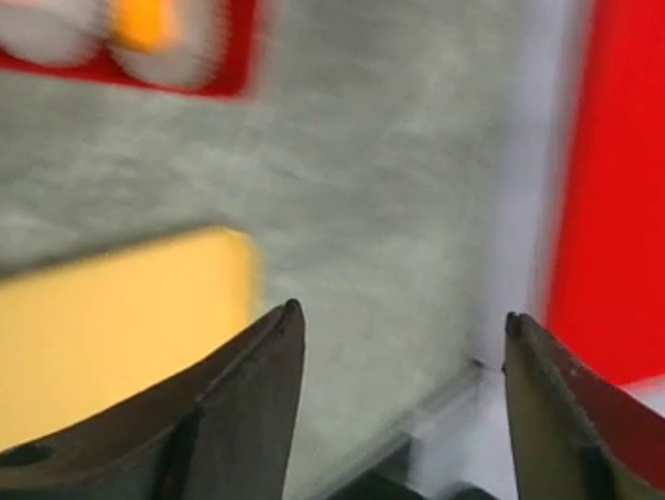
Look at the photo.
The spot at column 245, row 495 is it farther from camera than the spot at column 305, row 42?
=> No
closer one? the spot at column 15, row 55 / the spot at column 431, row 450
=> spot at column 15, row 55
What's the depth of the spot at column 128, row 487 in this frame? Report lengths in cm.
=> 6.9
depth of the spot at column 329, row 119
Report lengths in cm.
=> 55.9
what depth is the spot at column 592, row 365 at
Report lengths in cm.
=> 30.8
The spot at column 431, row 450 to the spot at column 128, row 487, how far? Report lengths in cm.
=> 85.3
